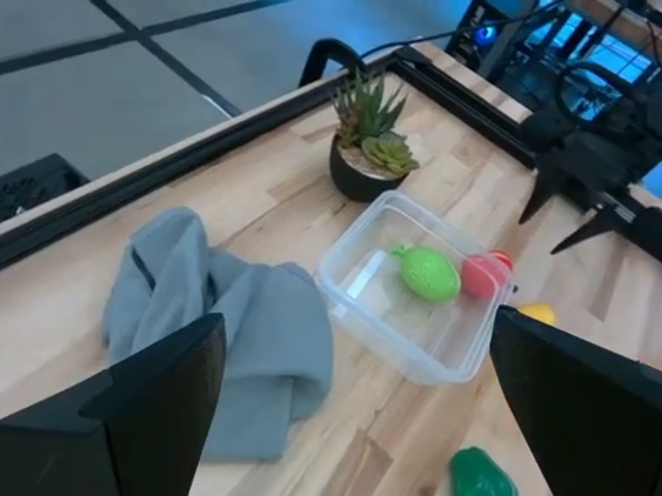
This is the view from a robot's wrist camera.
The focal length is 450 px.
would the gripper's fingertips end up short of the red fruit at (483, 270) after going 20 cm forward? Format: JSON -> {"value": true}
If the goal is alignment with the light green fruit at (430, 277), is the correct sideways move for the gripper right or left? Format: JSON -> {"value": "right"}
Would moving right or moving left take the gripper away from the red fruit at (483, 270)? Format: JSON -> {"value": "left"}
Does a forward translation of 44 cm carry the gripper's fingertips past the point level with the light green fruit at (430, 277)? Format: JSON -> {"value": true}
